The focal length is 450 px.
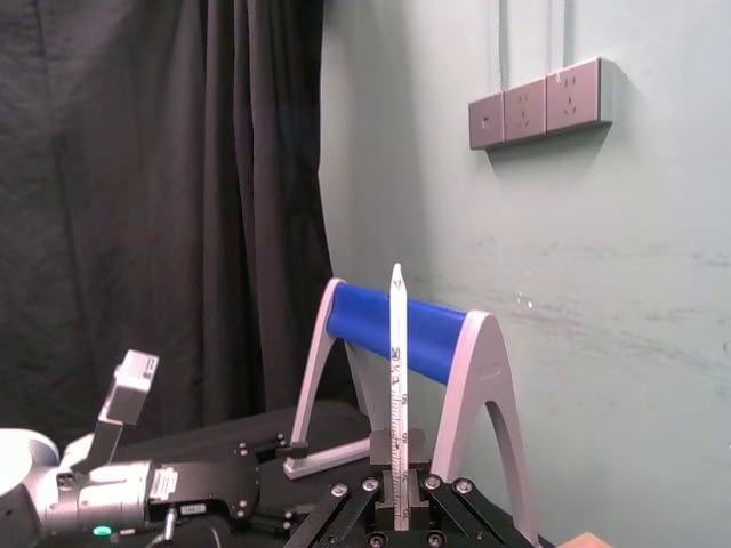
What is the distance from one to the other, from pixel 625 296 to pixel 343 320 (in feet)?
1.37

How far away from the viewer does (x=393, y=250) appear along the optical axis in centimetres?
117.6

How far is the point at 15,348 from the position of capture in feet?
3.77

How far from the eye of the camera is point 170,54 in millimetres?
1132

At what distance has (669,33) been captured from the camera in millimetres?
572

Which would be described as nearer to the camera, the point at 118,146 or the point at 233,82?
the point at 233,82

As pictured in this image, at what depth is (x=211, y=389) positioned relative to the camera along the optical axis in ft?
3.64

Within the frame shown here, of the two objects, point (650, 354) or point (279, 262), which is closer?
point (650, 354)

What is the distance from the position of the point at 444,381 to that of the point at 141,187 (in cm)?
104.8

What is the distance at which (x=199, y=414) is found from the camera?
3.835 ft

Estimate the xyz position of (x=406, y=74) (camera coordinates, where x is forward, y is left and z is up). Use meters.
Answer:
(1.051, -0.085, 0.485)

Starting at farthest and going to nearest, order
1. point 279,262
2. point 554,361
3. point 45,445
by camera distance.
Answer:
point 279,262, point 554,361, point 45,445

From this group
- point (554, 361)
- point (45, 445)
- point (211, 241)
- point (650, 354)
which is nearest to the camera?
point (45, 445)

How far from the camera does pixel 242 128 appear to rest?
3.338 ft

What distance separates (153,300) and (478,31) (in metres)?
0.99

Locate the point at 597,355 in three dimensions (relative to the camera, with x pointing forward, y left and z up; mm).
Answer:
(703, -359, -117)

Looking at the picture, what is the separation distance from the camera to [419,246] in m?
1.08

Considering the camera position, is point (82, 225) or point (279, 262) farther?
point (82, 225)

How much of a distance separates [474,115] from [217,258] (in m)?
0.66

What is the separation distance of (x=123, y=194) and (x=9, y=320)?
0.43 metres

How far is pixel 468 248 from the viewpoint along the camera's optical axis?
933 mm

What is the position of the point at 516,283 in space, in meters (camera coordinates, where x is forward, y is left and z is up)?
(0.832, -0.272, -0.004)

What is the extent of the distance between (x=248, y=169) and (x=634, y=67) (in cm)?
76.4
